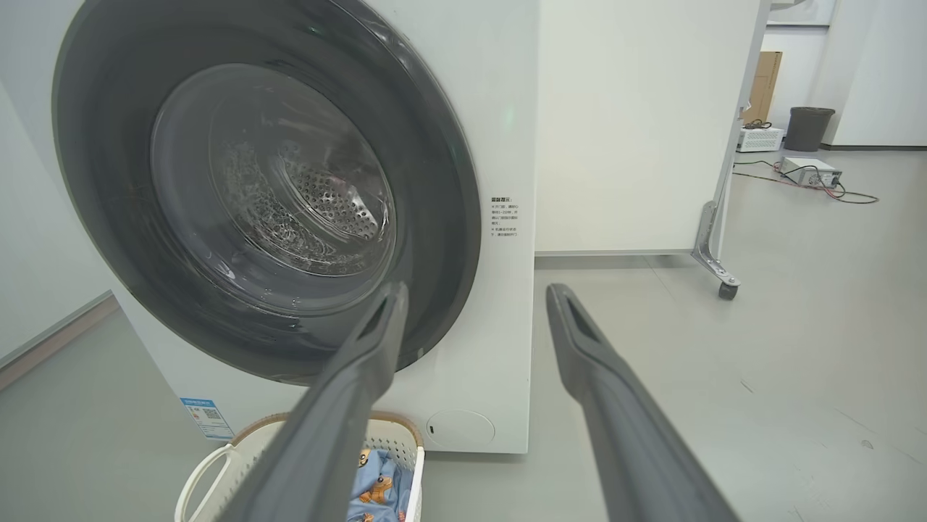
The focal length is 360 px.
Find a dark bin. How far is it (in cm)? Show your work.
Pixel: (809, 120)
Opposite edges: (789, 125), (824, 132)
Size in the image = √((824 − 789)² + (132 − 125)²) = 36 px
True size ≈ 22.6 cm
Depth = focal length × true size ÷ size in the image = 360 × 22.6 ÷ 36 = 226.0 cm
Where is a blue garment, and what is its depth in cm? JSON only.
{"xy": [381, 490], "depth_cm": 47.4}
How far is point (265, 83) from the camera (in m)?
0.336
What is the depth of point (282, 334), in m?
0.453
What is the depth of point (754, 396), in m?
0.664
